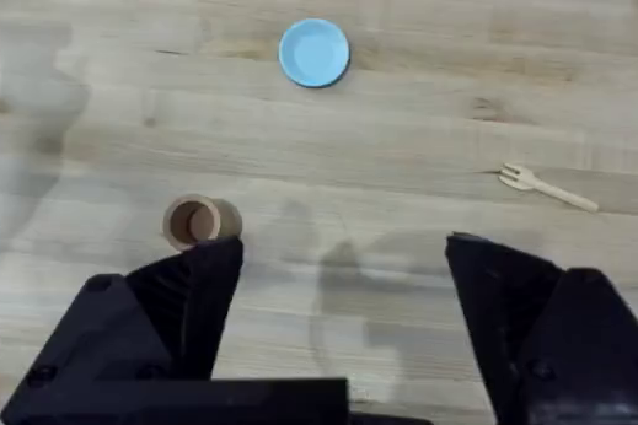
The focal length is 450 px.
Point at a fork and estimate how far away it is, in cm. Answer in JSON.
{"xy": [516, 176], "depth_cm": 50.0}
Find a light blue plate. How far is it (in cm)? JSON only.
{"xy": [315, 44], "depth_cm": 51.1}
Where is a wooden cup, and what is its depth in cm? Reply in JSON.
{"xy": [203, 219], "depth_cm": 48.0}
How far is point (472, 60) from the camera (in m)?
0.514
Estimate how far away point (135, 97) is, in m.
0.514
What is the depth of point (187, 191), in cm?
50.5
